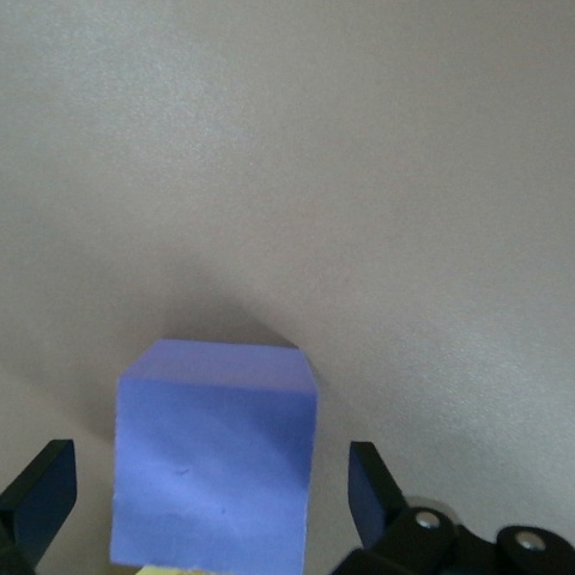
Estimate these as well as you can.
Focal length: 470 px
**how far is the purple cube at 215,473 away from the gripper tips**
Roughly 0.027 m

